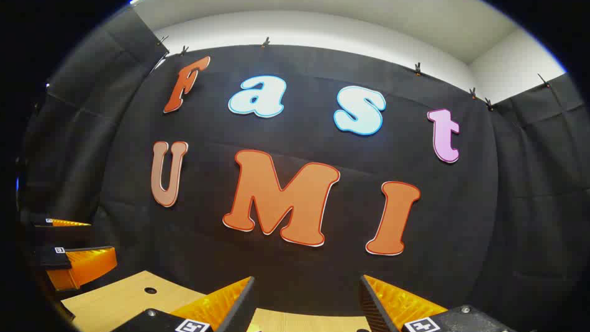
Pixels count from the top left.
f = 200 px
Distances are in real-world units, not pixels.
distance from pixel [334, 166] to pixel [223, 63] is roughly 27.1 in
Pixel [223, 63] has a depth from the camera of 28.8 in.
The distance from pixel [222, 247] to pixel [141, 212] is 15.7 in.
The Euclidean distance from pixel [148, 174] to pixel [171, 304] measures 22.2 in.
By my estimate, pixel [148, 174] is 25.5 in from the camera.
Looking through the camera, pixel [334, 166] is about 24.6 in away.
